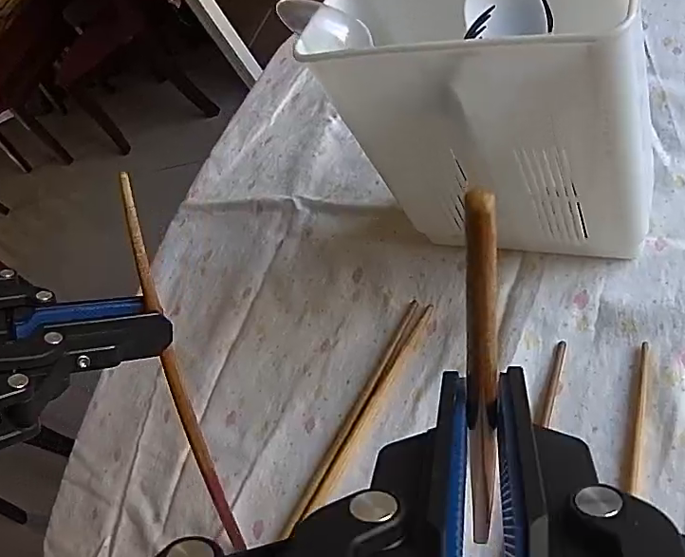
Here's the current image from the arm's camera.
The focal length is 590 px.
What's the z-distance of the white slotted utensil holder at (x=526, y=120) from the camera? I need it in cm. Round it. approx. 22 cm
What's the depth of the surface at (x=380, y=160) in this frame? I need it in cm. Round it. approx. 29 cm
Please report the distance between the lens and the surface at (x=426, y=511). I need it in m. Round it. approx. 0.08 m
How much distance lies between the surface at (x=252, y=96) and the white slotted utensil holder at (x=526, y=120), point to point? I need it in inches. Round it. approx. 15 in
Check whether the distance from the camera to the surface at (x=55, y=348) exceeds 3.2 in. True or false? true
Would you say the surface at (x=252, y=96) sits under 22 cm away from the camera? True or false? false
